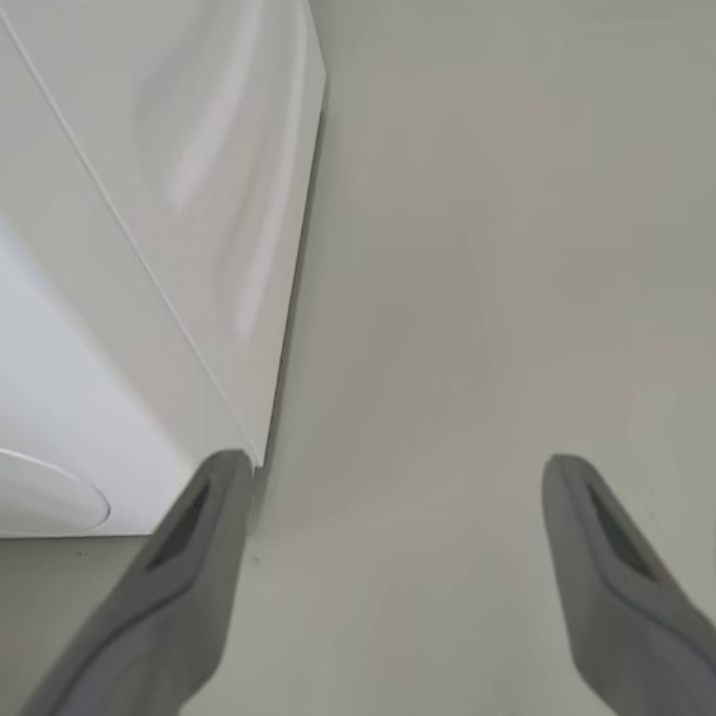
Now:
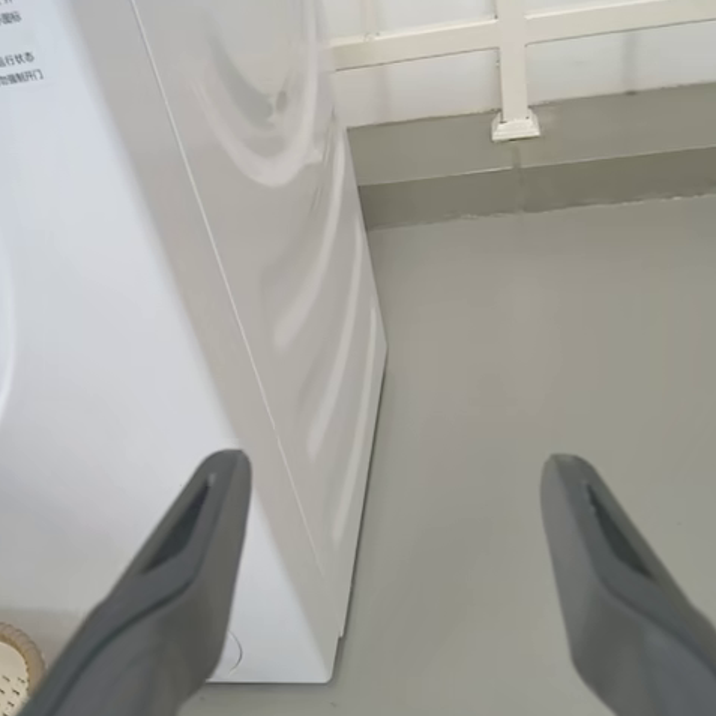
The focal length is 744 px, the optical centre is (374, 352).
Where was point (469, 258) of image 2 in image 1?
out of view
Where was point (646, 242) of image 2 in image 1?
out of view
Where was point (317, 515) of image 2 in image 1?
[195, 306]
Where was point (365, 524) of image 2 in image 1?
[291, 313]
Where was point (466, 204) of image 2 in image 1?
out of view
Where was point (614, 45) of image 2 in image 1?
out of view
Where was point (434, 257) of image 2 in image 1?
out of view
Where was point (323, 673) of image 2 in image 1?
hidden
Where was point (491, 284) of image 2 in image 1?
out of view
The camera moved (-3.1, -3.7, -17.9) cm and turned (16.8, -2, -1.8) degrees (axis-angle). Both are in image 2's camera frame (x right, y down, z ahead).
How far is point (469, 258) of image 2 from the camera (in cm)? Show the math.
Same point in image 1: out of view, so can't triangulate
Depth by eye ≈ 98.5 cm
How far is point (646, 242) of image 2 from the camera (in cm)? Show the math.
Same point in image 1: out of view, so can't triangulate
Depth by eye ≈ 93.4 cm
